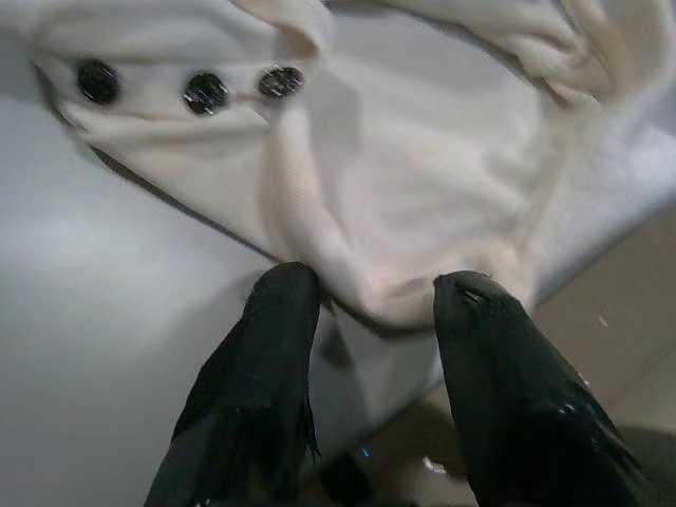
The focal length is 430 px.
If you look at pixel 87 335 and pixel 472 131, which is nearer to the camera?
pixel 87 335

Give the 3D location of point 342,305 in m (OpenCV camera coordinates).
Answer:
(0.000, 0.012, 0.105)

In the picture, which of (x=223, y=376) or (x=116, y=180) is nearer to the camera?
(x=223, y=376)

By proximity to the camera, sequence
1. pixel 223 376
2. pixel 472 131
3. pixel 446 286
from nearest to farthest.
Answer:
pixel 223 376
pixel 446 286
pixel 472 131

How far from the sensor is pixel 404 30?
13.6 centimetres

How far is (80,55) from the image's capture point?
8.4cm

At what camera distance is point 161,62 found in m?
0.09

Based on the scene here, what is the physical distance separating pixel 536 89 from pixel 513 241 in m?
0.06

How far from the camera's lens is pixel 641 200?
0.13 m

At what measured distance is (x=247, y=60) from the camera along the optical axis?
0.09 m

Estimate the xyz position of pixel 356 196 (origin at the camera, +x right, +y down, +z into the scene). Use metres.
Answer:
(0.004, -0.015, 0.111)

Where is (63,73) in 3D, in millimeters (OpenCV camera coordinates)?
(-57, -38, 87)

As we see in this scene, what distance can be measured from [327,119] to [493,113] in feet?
0.19

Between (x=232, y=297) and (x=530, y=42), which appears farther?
(x=530, y=42)

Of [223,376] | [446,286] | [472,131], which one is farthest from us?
[472,131]

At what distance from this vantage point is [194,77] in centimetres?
9.3

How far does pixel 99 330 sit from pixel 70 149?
0.04m

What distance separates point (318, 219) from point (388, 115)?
0.140ft

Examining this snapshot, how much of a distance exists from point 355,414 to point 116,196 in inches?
3.06

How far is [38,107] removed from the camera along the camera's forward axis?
0.10 meters

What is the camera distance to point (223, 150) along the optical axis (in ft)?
0.33

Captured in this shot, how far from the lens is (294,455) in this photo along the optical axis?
2.57 inches

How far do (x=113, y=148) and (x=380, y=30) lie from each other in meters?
0.09
